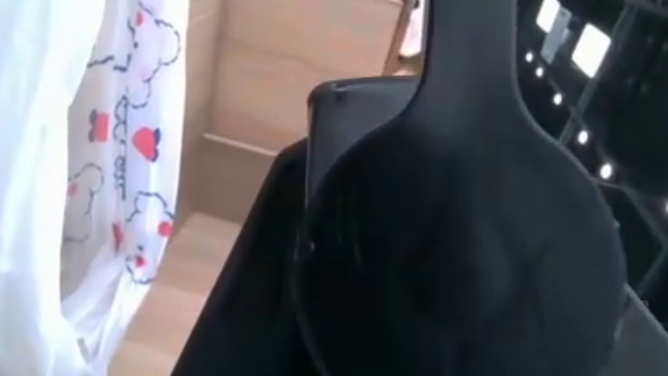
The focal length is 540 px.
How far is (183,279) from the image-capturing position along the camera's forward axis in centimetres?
78.2

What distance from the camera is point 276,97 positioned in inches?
32.70

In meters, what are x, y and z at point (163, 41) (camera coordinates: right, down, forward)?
(-0.124, -0.106, 0.394)

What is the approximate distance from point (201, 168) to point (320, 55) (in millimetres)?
263

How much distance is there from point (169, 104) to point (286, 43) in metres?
0.41

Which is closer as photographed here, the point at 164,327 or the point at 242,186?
the point at 164,327

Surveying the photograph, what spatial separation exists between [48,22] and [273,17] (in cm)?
53.4

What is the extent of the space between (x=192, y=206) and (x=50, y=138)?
23.56 inches

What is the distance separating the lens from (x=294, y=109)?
835mm

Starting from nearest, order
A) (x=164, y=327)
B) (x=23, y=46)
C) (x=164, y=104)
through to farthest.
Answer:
(x=23, y=46), (x=164, y=104), (x=164, y=327)

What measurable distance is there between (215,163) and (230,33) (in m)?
0.20

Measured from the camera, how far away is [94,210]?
470 millimetres

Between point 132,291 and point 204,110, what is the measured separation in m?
0.42

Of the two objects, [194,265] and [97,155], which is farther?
[194,265]

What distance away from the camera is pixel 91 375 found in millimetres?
416

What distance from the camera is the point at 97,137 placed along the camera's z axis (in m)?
0.44

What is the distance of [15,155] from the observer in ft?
0.98

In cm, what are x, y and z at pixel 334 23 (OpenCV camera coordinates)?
(0.0, -23.8, 77.9)

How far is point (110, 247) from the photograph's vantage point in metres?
0.48

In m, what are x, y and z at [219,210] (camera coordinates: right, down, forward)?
(-0.190, 0.038, 0.899)

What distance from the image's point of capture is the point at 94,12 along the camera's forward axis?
287 millimetres

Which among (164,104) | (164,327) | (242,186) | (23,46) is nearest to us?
(23,46)

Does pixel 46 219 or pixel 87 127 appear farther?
pixel 87 127
